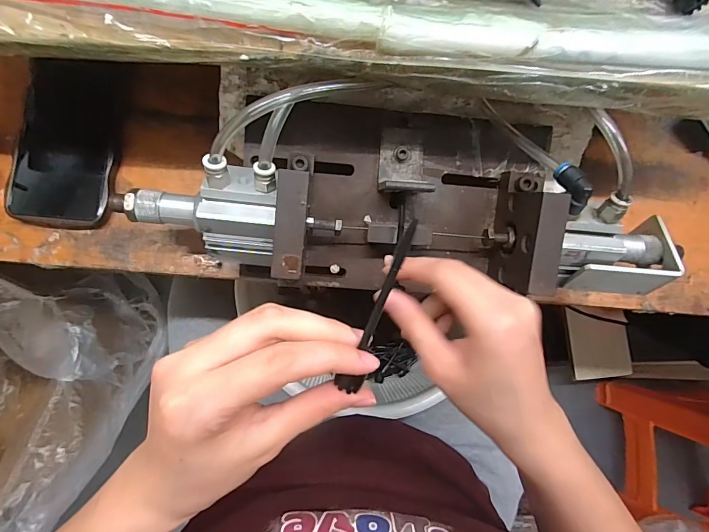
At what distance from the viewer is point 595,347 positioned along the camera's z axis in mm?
930

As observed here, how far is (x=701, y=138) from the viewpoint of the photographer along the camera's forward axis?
1.282 feet

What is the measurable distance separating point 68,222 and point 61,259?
0.033m

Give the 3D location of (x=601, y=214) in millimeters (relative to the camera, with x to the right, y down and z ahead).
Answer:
(176, -37, 279)

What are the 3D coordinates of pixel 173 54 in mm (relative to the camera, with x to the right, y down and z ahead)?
(-105, -122, 226)

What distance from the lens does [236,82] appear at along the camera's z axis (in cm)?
31.1

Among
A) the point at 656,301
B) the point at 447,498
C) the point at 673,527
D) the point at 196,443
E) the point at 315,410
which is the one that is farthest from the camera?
the point at 673,527

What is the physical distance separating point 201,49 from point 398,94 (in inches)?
6.33

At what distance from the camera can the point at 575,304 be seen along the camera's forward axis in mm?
369

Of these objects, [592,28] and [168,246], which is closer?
[592,28]

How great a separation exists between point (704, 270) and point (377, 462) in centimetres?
37.3

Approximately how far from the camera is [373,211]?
32.3 centimetres

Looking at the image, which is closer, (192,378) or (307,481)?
(192,378)

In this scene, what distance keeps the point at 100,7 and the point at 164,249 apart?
181mm

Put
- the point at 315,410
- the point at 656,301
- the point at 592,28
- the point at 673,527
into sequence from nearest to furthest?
the point at 315,410
the point at 592,28
the point at 656,301
the point at 673,527

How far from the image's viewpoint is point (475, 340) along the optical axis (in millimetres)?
212

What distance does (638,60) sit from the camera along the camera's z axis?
0.779 feet

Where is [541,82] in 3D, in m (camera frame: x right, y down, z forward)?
(0.117, -0.115, 0.244)

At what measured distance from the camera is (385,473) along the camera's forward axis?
0.341m

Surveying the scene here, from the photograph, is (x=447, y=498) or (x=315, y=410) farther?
(x=447, y=498)

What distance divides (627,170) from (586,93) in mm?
59

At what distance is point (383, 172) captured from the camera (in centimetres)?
31.3

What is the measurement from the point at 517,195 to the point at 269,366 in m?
0.231
